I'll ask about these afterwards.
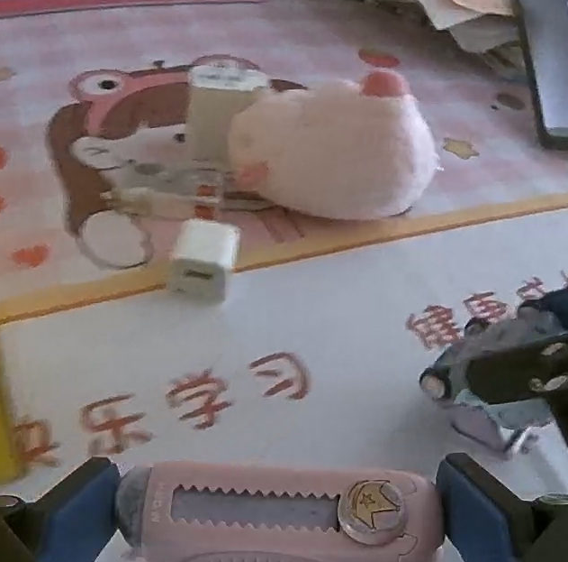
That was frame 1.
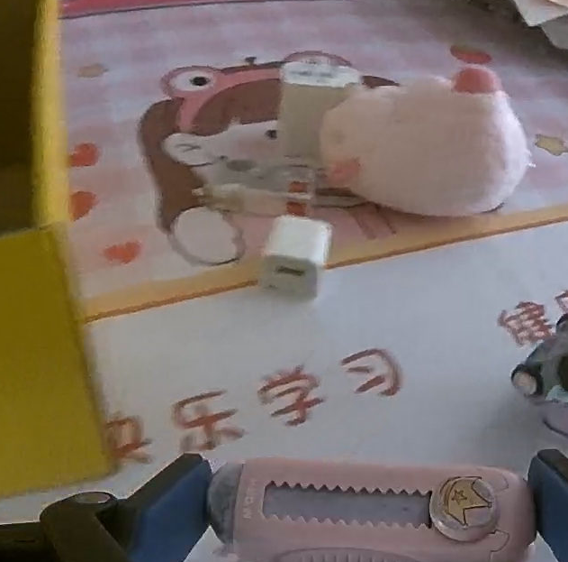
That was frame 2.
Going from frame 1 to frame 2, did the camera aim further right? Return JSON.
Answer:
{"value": "no"}
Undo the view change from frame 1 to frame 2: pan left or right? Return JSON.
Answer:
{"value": "right"}
